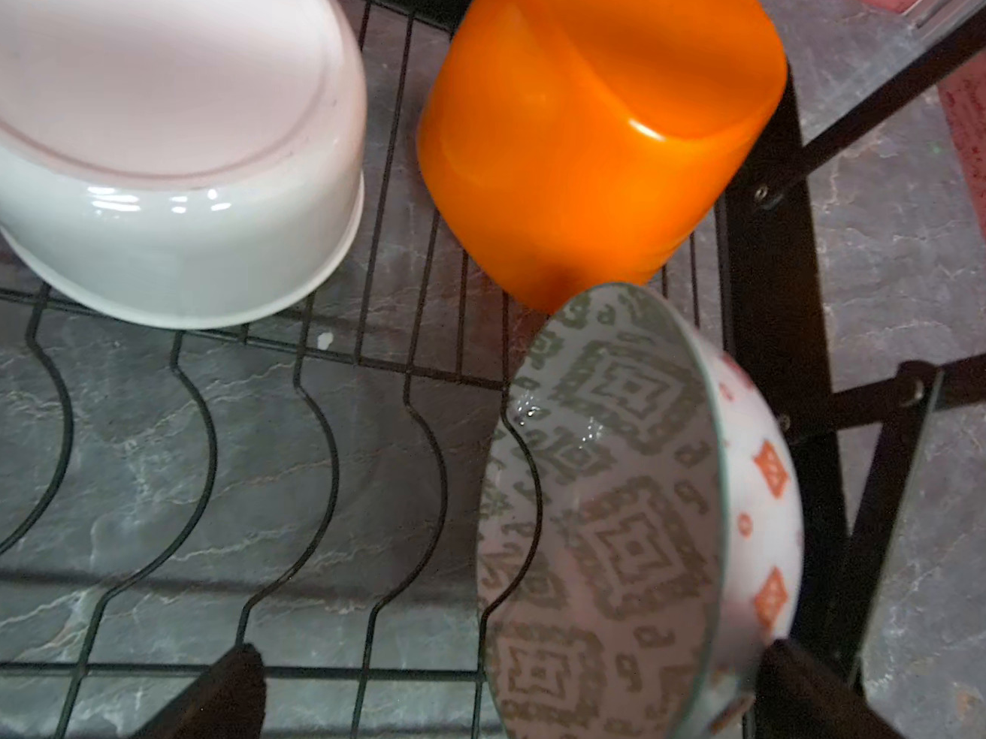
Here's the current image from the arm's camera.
### does the gripper need to shift left to line up with the orange bowl at pixel 596,125
Nope.

### does the gripper need to shift left to line up with the white bowl at pixel 126,133
Yep.

### how far ahead along the gripper direction is the orange bowl at pixel 596,125
9.1 centimeters.

### How far above or below the gripper's pointing line is the white bowl at pixel 126,133 in the wrist camera image?
8.5 centimeters up.

